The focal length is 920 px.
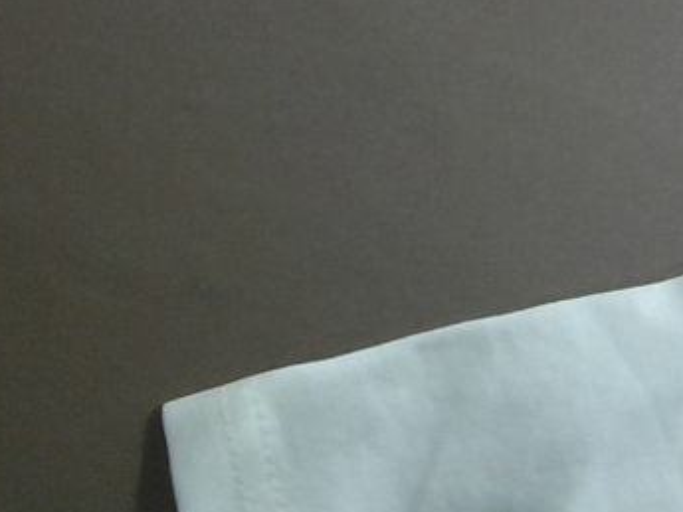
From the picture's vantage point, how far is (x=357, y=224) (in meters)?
0.193

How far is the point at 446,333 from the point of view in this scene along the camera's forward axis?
19.0 cm

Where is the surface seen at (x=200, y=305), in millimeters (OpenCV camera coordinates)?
(-28, 10, 188)

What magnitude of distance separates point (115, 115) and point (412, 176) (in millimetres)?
64

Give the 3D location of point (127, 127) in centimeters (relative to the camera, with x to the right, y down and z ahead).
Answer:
(-4.5, -2.7, 19.3)

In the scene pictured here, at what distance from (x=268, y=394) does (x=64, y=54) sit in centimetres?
8.4

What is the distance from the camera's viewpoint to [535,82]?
20.1cm

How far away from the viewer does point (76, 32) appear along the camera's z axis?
0.196 metres

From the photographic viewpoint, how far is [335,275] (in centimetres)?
19.1

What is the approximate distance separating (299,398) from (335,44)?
7.6 cm

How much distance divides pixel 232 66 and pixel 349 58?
0.025 m

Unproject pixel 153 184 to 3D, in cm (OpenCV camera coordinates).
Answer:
(-3.9, -1.5, 19.2)

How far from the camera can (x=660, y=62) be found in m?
0.203

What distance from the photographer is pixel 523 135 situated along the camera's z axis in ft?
0.651

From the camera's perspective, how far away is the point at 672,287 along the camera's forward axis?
0.636 feet

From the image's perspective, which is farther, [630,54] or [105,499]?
[630,54]

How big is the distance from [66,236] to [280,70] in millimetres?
57

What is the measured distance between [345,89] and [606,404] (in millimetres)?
85

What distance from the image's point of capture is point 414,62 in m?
0.200
